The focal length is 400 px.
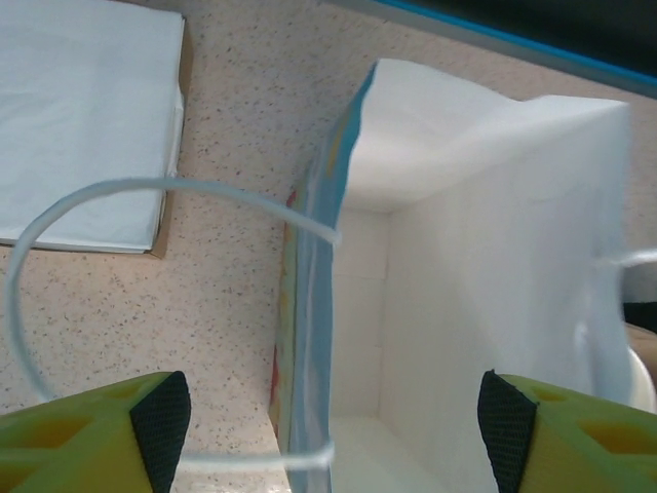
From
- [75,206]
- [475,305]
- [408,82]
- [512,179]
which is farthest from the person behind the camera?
[75,206]

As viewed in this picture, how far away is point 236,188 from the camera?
389 millimetres

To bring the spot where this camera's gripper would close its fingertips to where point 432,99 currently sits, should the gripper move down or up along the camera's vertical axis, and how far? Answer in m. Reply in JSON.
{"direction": "up", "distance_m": 0.094}

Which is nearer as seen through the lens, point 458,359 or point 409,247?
point 458,359

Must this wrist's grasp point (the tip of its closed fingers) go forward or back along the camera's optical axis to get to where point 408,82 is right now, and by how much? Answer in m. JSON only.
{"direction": "forward", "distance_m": 0.059}

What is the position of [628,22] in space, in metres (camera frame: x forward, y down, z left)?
(0.457, -0.258, -0.346)

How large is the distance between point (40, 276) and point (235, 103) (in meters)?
0.24

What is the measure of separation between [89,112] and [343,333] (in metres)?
0.29

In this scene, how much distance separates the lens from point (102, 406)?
72 millimetres

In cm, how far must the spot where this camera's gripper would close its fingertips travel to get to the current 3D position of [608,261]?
13.8

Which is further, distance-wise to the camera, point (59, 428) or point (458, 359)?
point (458, 359)

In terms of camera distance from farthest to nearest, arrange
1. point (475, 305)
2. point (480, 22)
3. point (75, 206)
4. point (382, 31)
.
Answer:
point (480, 22) → point (382, 31) → point (75, 206) → point (475, 305)

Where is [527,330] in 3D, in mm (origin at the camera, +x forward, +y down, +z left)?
(215, 45, -107)

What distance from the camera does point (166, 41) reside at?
0.33 m

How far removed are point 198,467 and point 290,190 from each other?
271mm

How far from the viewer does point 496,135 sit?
193mm

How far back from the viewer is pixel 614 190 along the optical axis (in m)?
0.17

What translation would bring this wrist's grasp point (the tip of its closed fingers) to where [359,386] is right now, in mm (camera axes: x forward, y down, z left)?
(307, 107, -30)

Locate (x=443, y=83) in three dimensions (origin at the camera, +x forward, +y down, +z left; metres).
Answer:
(0.150, -0.061, -0.044)

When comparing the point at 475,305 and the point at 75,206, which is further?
the point at 75,206

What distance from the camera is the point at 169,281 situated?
36.8 cm

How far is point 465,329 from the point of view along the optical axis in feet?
0.91

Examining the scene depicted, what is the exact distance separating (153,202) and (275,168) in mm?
127

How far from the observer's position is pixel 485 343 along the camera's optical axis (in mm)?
254

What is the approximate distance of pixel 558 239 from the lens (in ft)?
0.64

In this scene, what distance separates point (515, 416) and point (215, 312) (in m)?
0.33

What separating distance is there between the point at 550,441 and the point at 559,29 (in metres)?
0.56
